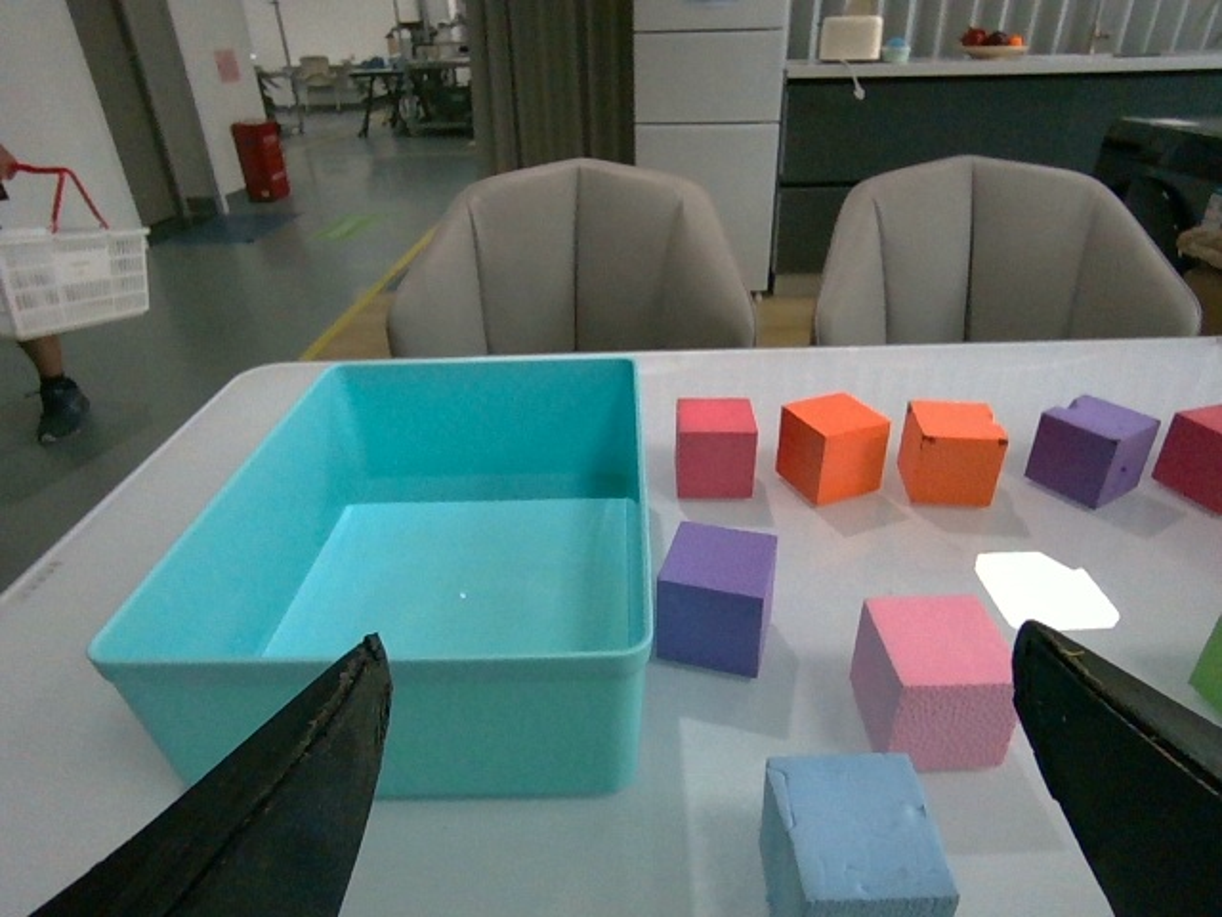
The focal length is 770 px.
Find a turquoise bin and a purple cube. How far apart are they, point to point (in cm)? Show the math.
Turquoise bin: at (451, 507), depth ≈ 59.6 cm
Purple cube: at (718, 572), depth ≈ 41.4 cm
Offset across the image ≈ 18.5 cm
Depth offset = 59.6 - 41.4 = 18.2 cm
Total distance = √(offset across the image² + depth offset²) = √(18.5² + 18.2²) = 26.0 cm
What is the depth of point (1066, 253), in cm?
101.3
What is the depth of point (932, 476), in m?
0.563
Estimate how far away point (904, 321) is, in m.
1.049
